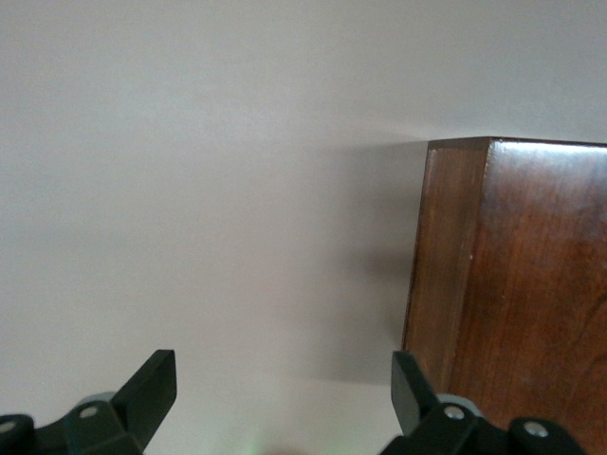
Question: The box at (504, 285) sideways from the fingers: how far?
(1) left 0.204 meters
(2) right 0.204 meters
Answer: (2) right 0.204 meters

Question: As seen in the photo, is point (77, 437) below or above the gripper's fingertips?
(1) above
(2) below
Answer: (2) below

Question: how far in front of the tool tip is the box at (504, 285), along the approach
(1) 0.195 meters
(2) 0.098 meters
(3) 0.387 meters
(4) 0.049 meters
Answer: (1) 0.195 meters

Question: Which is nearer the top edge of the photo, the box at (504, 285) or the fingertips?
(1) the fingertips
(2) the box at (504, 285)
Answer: (2) the box at (504, 285)

